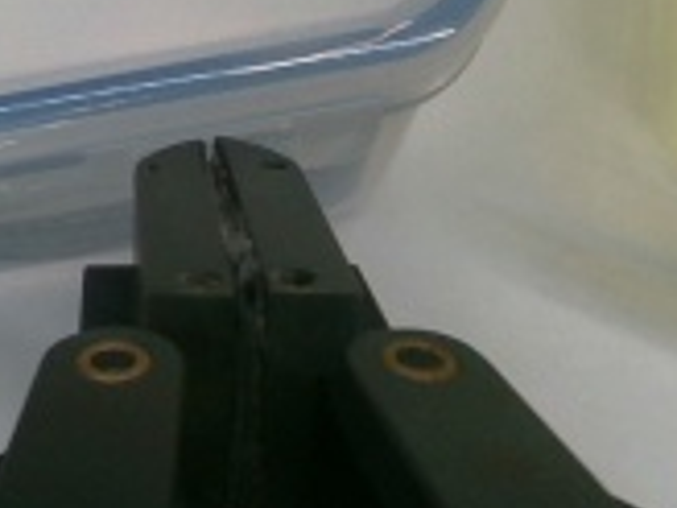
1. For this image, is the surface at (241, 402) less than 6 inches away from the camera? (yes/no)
yes
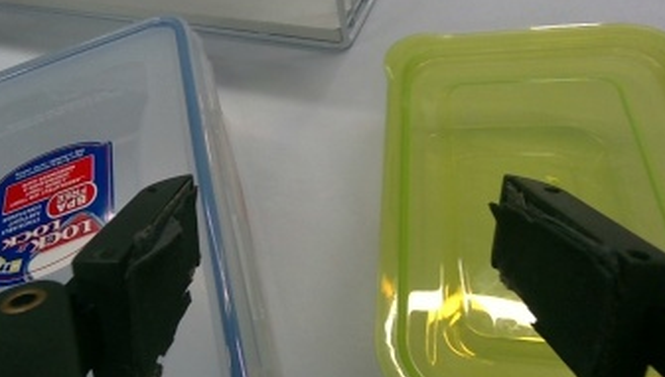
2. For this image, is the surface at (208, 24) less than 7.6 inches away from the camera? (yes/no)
no
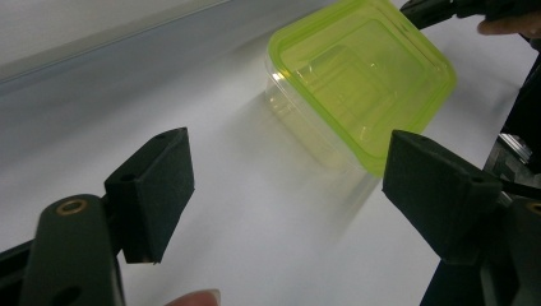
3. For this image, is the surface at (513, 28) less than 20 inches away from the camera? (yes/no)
yes
